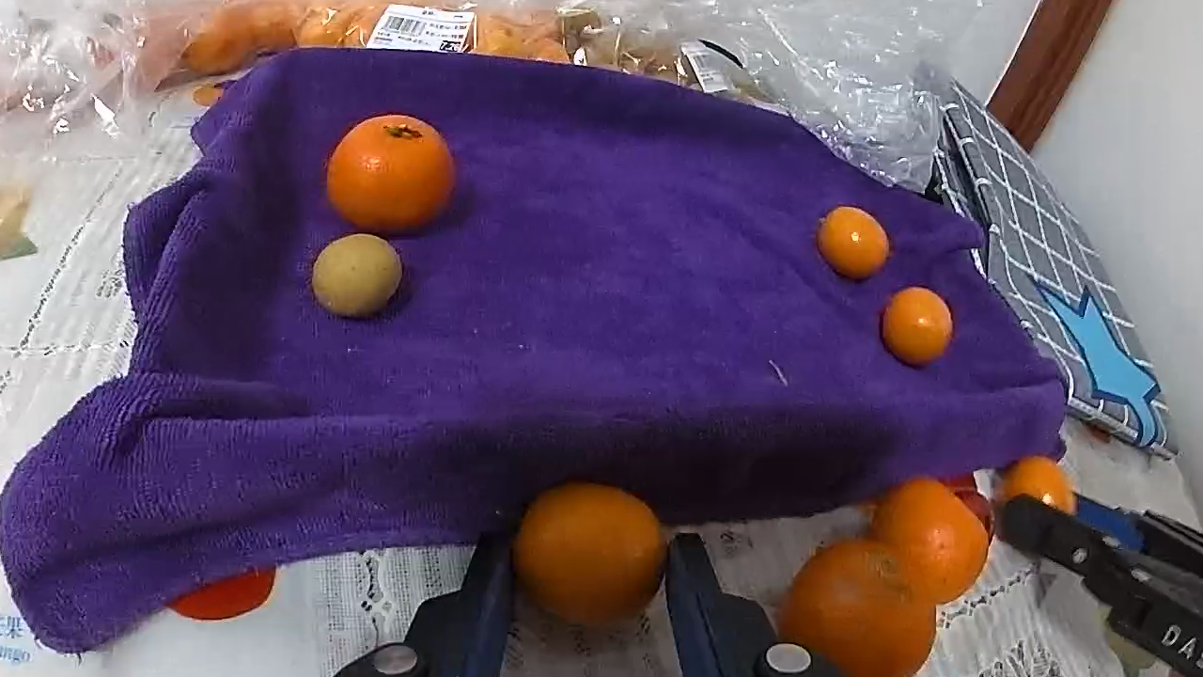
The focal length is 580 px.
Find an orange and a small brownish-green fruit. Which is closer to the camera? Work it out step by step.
Orange: at (589, 546), depth ≈ 11.0 cm
Small brownish-green fruit: at (354, 278), depth ≈ 14.6 cm
Depths: 11.0 < 14.6
Closer to the camera: orange
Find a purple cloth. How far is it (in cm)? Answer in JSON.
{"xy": [621, 305], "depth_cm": 19.2}
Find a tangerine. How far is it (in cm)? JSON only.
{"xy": [391, 173], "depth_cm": 16.1}
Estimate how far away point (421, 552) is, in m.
0.128
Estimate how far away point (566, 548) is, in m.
0.110
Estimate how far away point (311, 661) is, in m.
0.103
